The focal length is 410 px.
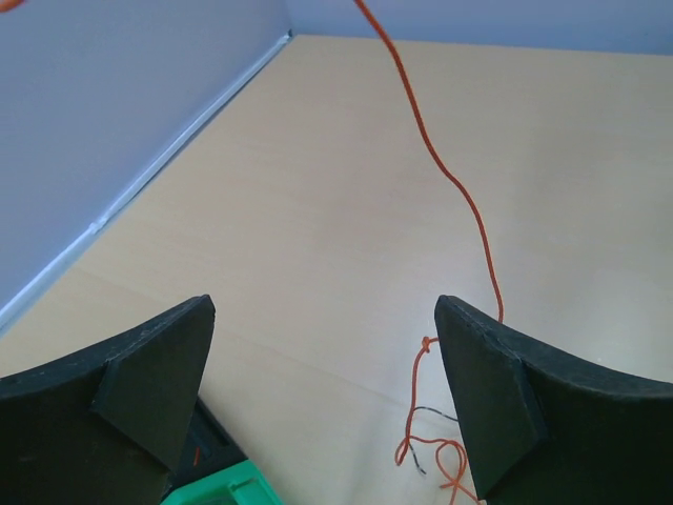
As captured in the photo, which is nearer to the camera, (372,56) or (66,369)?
(66,369)

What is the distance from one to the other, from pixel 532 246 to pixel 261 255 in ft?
0.961

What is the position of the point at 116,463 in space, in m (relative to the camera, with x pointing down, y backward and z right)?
(0.043, -0.086, -0.047)

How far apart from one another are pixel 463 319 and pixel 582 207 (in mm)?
400

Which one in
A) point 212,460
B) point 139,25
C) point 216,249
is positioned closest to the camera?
point 212,460

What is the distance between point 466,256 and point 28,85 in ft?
1.702

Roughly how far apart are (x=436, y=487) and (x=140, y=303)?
0.356 metres

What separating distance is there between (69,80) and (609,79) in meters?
0.709

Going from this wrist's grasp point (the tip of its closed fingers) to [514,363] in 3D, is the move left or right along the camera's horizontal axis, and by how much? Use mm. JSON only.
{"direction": "right", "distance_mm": 42}

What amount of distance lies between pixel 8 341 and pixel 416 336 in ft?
1.476

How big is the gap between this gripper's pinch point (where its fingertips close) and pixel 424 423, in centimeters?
23.0

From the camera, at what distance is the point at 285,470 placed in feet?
1.075

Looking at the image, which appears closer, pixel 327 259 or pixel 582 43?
pixel 327 259

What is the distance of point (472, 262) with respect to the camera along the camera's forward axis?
420 millimetres

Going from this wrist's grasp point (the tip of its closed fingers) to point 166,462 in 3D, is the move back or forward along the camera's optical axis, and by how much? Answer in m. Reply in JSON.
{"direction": "back", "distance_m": 0.040}

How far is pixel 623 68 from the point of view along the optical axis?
577mm

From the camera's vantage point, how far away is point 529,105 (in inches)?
22.08

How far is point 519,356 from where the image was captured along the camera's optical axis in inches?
3.45

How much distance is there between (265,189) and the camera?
0.543 meters

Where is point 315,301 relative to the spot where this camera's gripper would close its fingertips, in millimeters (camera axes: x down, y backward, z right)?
(28, -274, -18)

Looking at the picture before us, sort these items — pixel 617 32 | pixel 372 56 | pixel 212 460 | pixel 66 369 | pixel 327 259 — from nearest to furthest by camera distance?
1. pixel 66 369
2. pixel 212 460
3. pixel 327 259
4. pixel 617 32
5. pixel 372 56

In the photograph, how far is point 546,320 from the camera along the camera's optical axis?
370 mm

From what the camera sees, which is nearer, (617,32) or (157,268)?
(157,268)

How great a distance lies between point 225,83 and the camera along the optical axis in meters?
0.726

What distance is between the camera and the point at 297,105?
0.658 metres

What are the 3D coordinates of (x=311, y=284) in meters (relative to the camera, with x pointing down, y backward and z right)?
(0.028, -0.436, -0.029)

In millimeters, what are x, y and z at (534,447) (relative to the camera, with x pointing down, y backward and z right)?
(35, -76, 36)
